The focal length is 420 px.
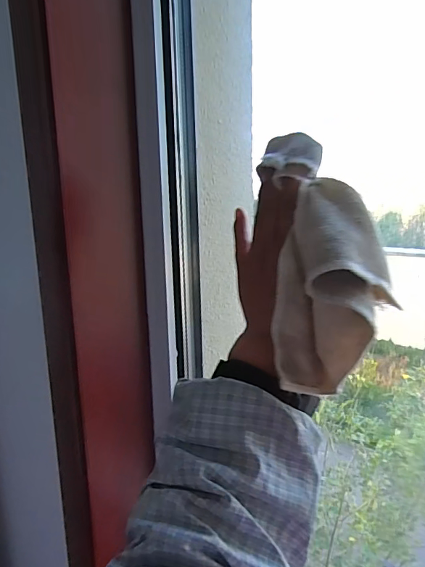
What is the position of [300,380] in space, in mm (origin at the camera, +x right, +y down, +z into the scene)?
(66, 72, 312)

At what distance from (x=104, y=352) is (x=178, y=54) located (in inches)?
14.29

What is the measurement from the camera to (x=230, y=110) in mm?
607

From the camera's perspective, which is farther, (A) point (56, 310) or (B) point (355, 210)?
(A) point (56, 310)

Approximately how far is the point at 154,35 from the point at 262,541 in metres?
0.49

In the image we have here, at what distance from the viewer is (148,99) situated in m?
0.48

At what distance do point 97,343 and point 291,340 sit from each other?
28.5 cm

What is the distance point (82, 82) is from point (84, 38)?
47 mm

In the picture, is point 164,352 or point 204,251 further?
point 204,251

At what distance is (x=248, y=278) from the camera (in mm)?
379

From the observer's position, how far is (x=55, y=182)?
45.0 cm

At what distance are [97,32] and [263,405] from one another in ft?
1.45

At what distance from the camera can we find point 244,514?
25.3cm

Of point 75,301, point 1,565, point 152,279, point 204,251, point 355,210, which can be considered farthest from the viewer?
point 1,565

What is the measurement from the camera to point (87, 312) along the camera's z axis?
490mm

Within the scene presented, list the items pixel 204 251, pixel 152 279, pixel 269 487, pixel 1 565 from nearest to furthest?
pixel 269 487
pixel 152 279
pixel 204 251
pixel 1 565

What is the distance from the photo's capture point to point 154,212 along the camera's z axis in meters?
0.50

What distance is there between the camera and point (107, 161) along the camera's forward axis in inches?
19.89

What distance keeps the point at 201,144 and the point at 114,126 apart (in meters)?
0.12

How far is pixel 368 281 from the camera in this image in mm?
274

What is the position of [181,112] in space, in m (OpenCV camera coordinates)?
(-0.036, -0.203, 0.496)

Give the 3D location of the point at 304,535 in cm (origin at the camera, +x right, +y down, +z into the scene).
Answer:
(6.1, 16.7, 27.9)
